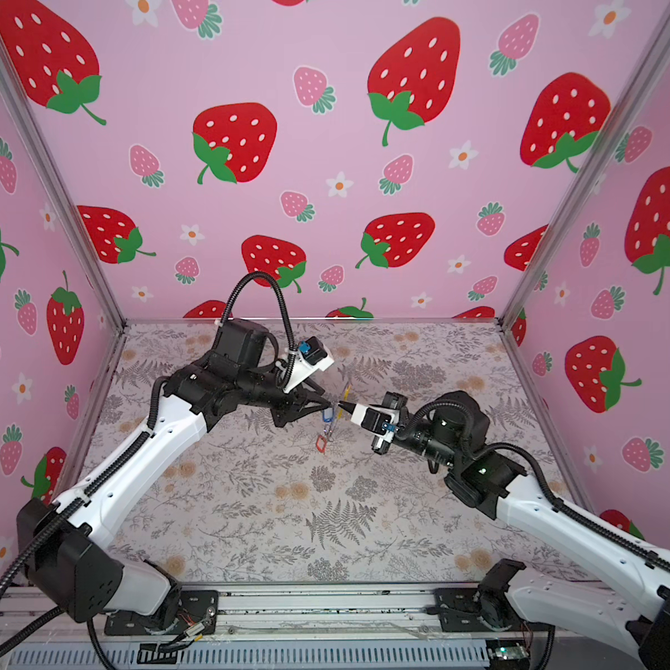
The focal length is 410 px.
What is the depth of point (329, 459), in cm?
96.1
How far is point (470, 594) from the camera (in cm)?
77.1
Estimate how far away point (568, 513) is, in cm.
49.5
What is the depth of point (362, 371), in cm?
112.9
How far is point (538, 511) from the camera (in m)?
0.512
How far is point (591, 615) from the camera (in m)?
0.518
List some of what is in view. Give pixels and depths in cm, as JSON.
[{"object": "aluminium frame rail front", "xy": [417, 626], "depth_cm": 74.8}]
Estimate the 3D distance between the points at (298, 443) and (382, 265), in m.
0.543
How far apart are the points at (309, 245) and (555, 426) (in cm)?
80.2
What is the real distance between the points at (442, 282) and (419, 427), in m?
0.685
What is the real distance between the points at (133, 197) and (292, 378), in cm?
65.8
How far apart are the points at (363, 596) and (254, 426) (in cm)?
43.7
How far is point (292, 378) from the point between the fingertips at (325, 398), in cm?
13.1
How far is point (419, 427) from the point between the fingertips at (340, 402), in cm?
14.0
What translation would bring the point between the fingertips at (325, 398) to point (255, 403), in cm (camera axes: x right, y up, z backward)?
-11.5, 0.0, 8.4
